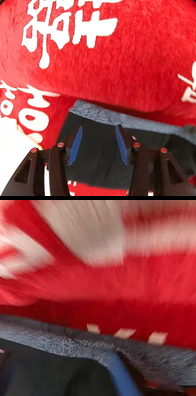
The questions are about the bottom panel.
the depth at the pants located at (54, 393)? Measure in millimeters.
Its depth is about 161 millimeters.

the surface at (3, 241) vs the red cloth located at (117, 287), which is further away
That would be the red cloth located at (117, 287).

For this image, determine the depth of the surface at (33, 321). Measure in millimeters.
It's roughly 206 millimeters from the lens.

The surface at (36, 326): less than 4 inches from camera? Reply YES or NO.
NO

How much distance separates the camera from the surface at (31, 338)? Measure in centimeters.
Around 19.1 centimeters.

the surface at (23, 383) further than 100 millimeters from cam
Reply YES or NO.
YES

